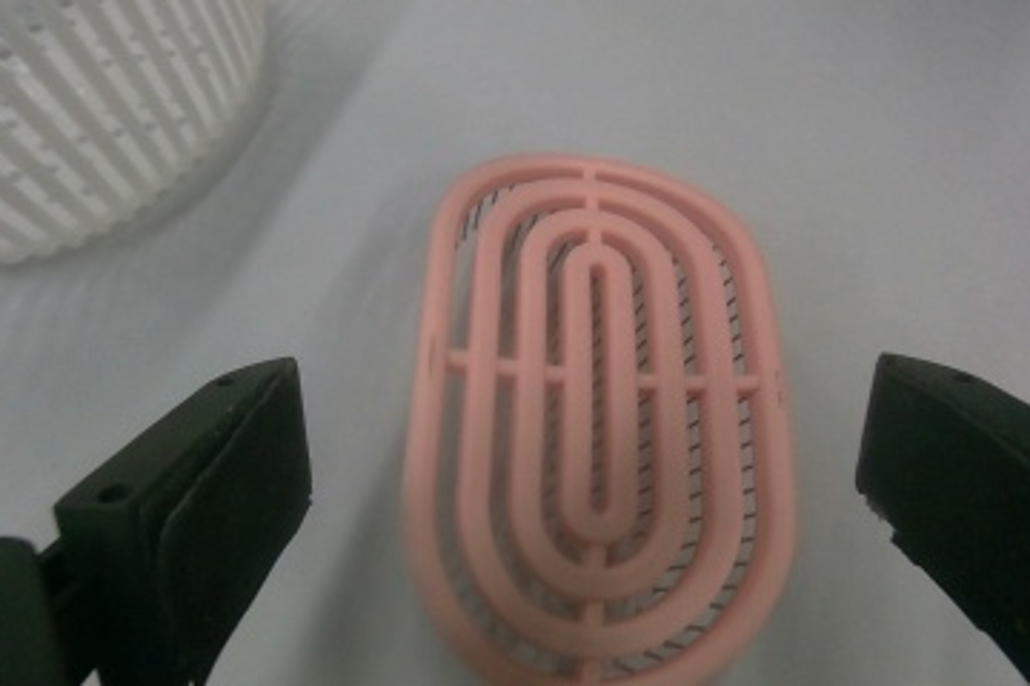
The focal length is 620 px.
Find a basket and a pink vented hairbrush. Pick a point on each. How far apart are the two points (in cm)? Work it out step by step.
Basket: pixel (84, 110), depth ~ 11.9 cm
Pink vented hairbrush: pixel (599, 481), depth ~ 11.6 cm
Gap across the image ~ 12.2 cm
Depth gap = 11.9 - 11.6 = 0.3 cm
Distance = sqrt(gap across the image**2 + depth gap**2) = sqrt(12.2**2 + 0.3**2) = 12.2 cm
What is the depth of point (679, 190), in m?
0.143
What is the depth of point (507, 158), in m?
0.138
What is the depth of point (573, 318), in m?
0.124
